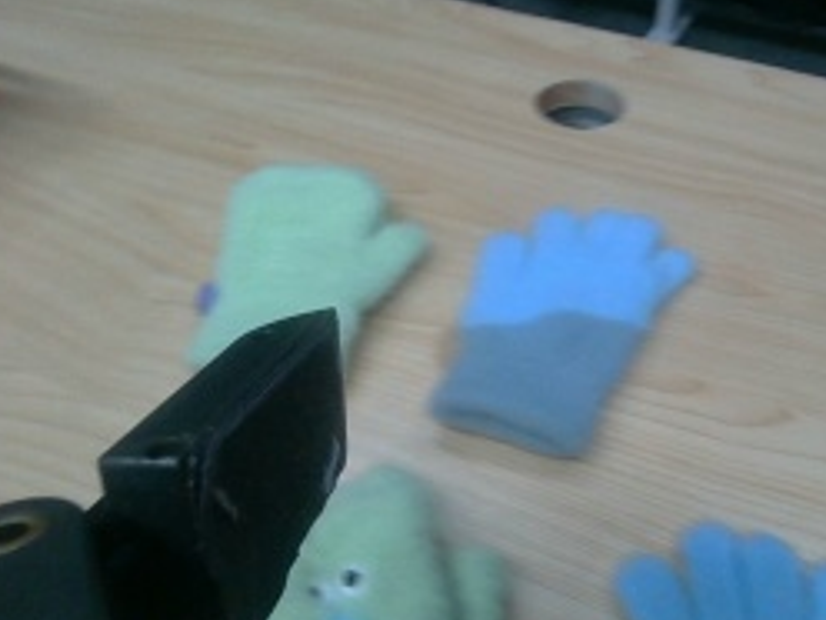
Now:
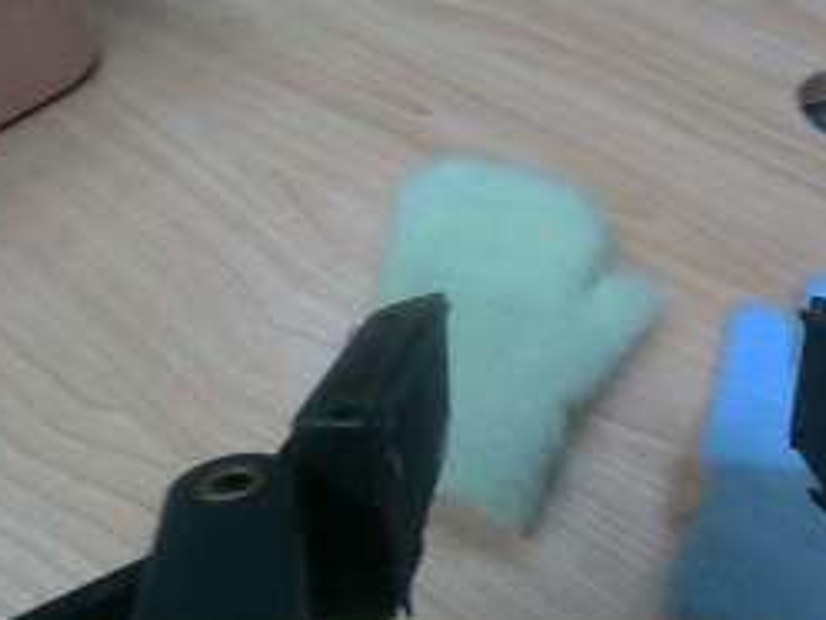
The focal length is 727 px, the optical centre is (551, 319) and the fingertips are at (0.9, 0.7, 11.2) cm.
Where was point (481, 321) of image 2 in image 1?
[293, 263]
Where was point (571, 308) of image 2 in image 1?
[359, 247]
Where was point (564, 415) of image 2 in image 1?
[359, 313]
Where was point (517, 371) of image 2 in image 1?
[320, 288]
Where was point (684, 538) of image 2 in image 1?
[444, 371]
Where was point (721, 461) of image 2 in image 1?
[471, 326]
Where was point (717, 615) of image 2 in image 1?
[463, 403]
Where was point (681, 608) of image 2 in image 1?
[440, 406]
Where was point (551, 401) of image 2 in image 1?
[344, 302]
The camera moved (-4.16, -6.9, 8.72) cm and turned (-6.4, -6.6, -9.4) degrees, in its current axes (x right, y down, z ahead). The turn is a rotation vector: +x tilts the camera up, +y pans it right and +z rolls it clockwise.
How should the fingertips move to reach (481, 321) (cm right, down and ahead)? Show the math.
In image 1: (293, 263)
Lens distortion: small
Without the rotation = (293, 263) rotated by (6.4, 6.6, 9.4) degrees = (399, 149)
Disparity in y = 149 - 321 = -172 px
Pixels from centre = 149 - 319 = -170 px
Depth = (focal length * move down - pixels from centre * move ahead) / disparity = (727 * (-6.9) - (-170) * 8.72) / (-172) = (-5016.3 - (-1482.4)) / (-172) = -3533.9 / (-172) = 20.5 cm
Right of the camera = (x - centre x) * depth / focal length = (481 - 551) * 20.5 / 727 = -2.0 cm
Down from the camera = (y - centre y) * depth / focal length = (321 - 319) * 20.5 / 727 = 0.1 cm
Offset = (right, down, depth) - fingertips = (-2.0, 0.1, 20.5) - (0.9, 0.7, 11.2) = (-2.9, -0.6, 9.3) cm
Would closing now pinch that exact spot? no
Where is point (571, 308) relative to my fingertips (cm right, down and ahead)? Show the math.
In image 1: (359, 247)
Lens distortion: small
Without the rotation = (359, 247) rotated by (6.4, 6.6, 9.4) degrees = (464, 143)
Disparity in y = 143 - 308 = -165 px
Pixels from centre = 143 - 319 = -176 px
Depth = (focal length * move down - pixels from centre * move ahead) / disparity = (727 * (-6.9) - (-176) * 8.72) / (-165) = (-5016.3 - (-1534.72)) / (-165) = -3481.58 / (-165) = 21.1 cm
Right of the camera = (x - centre x) * depth / focal length = (571 - 551) * 21.1 / 727 = 0.6 cm
Down from the camera = (y - centre y) * depth / focal length = (308 - 319) * 21.1 / 727 = -0.3 cm
Offset = (right, down, depth) - fingertips = (0.6, -0.3, 21.1) - (0.9, 0.7, 11.2) = (-0.3, -1.0, 9.9) cm
Would closing now pinch that exact spot? no
